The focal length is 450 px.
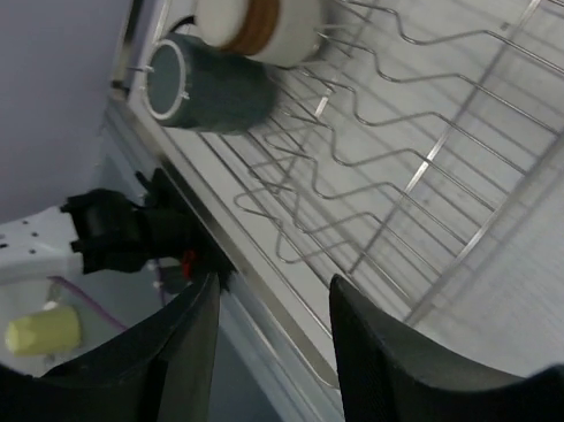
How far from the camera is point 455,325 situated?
340 millimetres

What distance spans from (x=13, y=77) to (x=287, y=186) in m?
0.456

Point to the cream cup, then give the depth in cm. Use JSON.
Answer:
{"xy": [256, 6], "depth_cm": 33.1}

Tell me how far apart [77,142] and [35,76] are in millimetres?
142

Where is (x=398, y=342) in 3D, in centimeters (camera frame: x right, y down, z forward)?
(2.2, 2.5, 8.6)

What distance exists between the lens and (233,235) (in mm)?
524

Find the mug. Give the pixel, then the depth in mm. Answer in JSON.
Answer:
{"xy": [205, 87], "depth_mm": 390}

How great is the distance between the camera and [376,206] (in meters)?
0.382

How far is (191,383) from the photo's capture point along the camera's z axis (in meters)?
0.097

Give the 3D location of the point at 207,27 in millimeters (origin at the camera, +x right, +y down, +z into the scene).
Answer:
(-58, -145, 354)

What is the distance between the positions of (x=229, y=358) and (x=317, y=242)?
0.694 feet

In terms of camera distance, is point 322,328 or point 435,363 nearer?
point 435,363

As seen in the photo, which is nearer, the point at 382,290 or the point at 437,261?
the point at 437,261

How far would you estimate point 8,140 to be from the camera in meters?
0.690

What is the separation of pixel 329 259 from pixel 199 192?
217 millimetres

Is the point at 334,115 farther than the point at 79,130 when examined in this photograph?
No

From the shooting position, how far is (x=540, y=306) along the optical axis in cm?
29.7

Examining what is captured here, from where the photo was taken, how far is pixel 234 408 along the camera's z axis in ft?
1.799

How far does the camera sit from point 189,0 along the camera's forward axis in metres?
0.562
